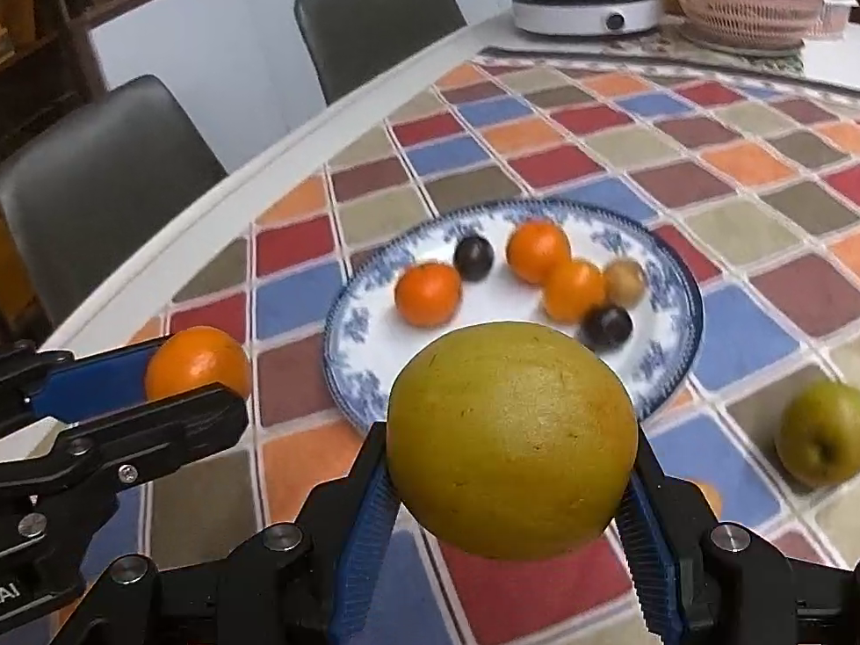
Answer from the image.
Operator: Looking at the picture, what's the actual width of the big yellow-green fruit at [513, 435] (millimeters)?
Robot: 46 mm
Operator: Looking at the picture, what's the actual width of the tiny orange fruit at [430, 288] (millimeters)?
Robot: 38 mm
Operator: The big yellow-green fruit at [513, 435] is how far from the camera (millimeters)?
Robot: Roughly 86 mm from the viewpoint.
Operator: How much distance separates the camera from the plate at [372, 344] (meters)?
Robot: Looks like 0.308 m.
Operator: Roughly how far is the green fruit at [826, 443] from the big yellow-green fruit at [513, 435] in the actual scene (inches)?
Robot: They're about 6.9 in apart.
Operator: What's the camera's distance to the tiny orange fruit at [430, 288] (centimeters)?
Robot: I'd estimate 30.5 cm.
